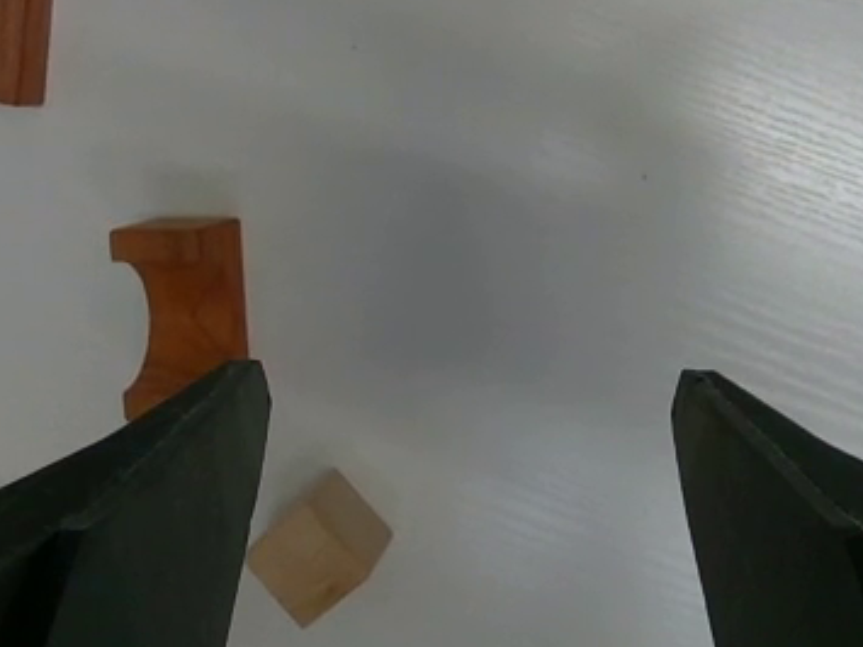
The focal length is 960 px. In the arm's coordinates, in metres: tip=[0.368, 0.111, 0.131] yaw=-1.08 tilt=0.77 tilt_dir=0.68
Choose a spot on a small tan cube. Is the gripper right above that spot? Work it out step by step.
Small tan cube: at (324, 548)
Going straight down, the gripper lands at: (553, 275)
Error right in the picture ≈ -0.067 m
Error up in the picture ≈ -0.080 m
Picture right, in the arm's axes = (cos(yaw), sin(yaw)) = (cos(-1.08), sin(-1.08)) = (0.471, -0.882)
Picture up, in the arm's axes = (-sin(yaw), cos(yaw)) = (0.882, 0.471)
Move = error right × picture right + error up × picture up = -0.067 × (0.471, -0.882) + (-0.080) × (0.882, 0.471) = (-0.102, 0.021) m
New position = tip + move = (0.368, 0.111) + (-0.102, 0.021) = (0.266, 0.132) m
Distance to move = √((-0.102)² + 0.021²) = 0.104 m
Lined up (within 0.02 m)? 0.104 ≥ 0.02, so no
